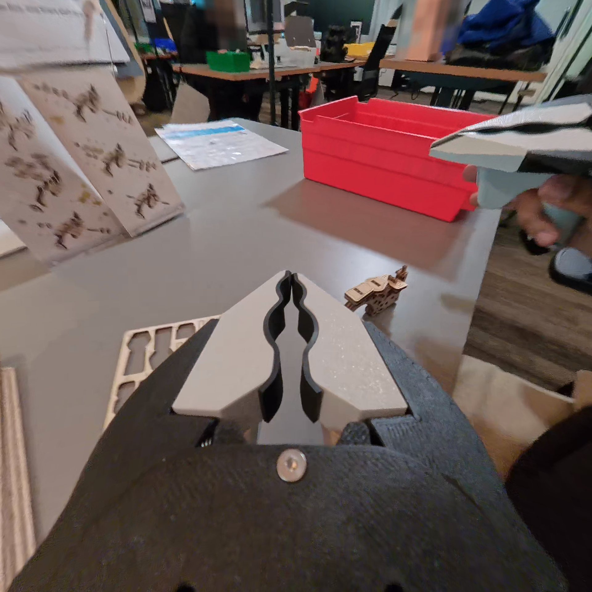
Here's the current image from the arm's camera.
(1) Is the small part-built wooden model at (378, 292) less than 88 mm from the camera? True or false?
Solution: false
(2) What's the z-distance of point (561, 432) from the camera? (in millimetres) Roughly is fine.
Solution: 206
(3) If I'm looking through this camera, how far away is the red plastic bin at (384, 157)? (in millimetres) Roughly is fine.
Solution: 362
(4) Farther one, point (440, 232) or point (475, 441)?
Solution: point (440, 232)
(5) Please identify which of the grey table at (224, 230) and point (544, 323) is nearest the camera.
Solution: grey table at (224, 230)
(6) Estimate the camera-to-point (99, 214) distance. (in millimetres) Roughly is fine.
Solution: 295
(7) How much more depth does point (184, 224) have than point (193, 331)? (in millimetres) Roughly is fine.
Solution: 123
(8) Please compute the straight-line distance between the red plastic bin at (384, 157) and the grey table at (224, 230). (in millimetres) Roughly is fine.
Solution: 254
